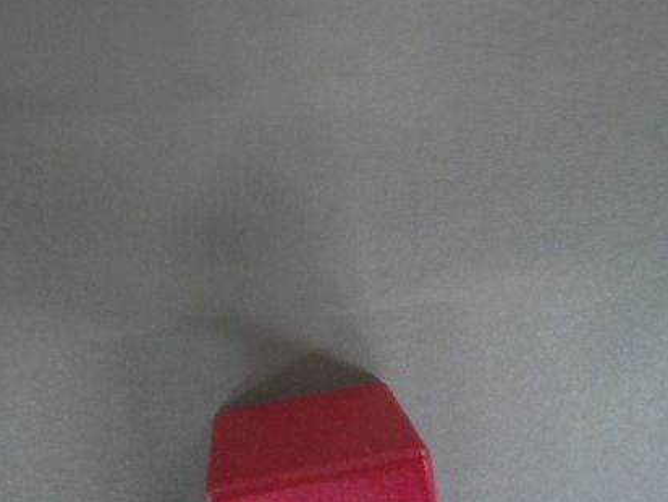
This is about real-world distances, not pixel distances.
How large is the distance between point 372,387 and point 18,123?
0.121 meters

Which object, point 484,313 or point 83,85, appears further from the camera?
point 484,313

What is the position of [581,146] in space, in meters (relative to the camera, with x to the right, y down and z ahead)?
(0.070, -0.030, 0.216)

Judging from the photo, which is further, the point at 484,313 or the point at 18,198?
the point at 484,313

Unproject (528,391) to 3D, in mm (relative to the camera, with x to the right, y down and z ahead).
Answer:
(57, 41, 224)

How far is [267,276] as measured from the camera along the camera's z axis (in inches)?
8.25

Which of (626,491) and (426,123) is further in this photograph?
(626,491)

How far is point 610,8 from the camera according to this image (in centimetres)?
21.1

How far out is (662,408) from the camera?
0.230 metres

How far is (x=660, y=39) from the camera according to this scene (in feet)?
0.703

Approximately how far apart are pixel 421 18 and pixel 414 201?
50mm

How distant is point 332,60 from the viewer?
0.204 m

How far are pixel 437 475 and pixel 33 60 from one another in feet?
0.531

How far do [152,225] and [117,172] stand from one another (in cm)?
1.7

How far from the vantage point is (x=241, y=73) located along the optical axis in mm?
201

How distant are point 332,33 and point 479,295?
8.5cm

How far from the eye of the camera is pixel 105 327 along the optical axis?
206 mm

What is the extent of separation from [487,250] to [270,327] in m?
0.065

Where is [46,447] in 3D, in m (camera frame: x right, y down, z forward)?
(-0.080, 0.054, 0.208)

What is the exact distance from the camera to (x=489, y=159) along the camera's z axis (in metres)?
0.213

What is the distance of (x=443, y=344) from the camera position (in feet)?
0.718
